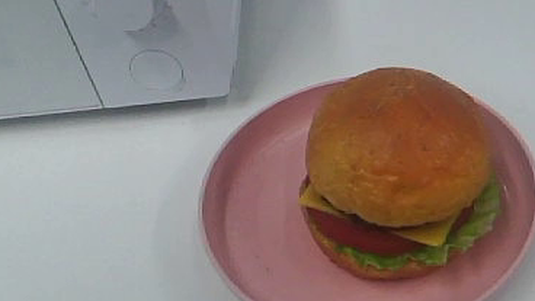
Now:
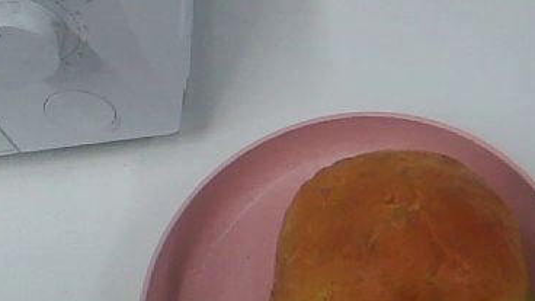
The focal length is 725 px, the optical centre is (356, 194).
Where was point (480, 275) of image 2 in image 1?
[456, 133]
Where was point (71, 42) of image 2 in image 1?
[159, 7]
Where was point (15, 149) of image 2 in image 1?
[101, 104]
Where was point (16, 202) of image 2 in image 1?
[98, 147]
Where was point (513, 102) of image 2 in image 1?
[490, 81]
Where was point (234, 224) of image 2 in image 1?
[270, 155]
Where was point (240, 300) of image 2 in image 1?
[274, 204]
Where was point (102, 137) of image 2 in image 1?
[169, 97]
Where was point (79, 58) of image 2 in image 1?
[163, 21]
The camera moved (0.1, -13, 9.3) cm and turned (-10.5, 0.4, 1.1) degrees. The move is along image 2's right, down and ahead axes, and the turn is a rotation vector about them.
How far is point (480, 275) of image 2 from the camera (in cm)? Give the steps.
Same point in image 1: (456, 133)
Lens distortion: small
Without the rotation = (456, 133) rotated by (10.5, -0.4, -1.1) degrees = (452, -6)
Shift in y = -6 - 275 = -281 px
Pixels from centre = -6 - 194 = -200 px
Depth = (focal length * move down - pixels from centre * move ahead) / shift = (725 * (-13) - (-200) * 9.3) / (-281) = (-9425 - (-1860)) / (-281) = -7565 / (-281) = 26.9 cm
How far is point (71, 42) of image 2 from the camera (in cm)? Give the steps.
Same point in image 1: (159, 7)
Lens distortion: small
Without the rotation = (159, 7) rotated by (10.5, -0.4, -1.1) degrees = (135, -140)
Shift in y = -140 - 42 = -182 px
Pixels from centre = -140 - 194 = -334 px
Depth = (focal length * move down - pixels from centre * move ahead) / shift = (725 * (-13) - (-334) * 9.3) / (-182) = (-9425 - (-3106.2)) / (-182) = -6318.8 / (-182) = 34.7 cm
